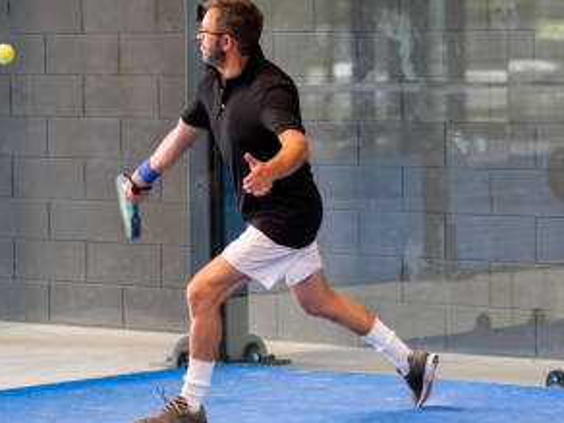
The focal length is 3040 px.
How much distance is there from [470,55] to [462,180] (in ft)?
1.65

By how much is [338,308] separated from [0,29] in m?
4.45

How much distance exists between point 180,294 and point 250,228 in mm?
3928

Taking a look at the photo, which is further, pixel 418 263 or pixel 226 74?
pixel 418 263

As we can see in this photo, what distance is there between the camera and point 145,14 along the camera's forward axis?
13.9 metres

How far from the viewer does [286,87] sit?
9858 millimetres

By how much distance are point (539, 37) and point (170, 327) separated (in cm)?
331

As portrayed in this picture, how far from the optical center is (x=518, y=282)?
457 inches

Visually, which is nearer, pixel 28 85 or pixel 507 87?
pixel 507 87

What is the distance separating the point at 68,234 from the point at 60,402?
3.54 metres

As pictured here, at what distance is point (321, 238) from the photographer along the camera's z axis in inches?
488

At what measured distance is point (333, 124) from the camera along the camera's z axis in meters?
12.2

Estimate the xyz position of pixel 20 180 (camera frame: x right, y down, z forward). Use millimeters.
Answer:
(-1251, -148, 14529)

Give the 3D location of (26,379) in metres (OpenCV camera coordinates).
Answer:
(-1.01, 0.66, 12.03)

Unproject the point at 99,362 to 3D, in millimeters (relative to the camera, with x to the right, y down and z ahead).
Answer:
(-767, 633, 12775)

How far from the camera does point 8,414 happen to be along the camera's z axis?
10537 millimetres

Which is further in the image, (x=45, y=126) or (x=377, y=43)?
(x=45, y=126)

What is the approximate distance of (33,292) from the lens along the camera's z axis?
14.5 metres

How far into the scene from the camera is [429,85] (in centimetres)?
1174

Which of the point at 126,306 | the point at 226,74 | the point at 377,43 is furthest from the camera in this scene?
the point at 126,306

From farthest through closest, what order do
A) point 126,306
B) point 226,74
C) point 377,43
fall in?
point 126,306
point 377,43
point 226,74

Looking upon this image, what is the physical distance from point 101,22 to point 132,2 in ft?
0.72

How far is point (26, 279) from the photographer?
14521 mm
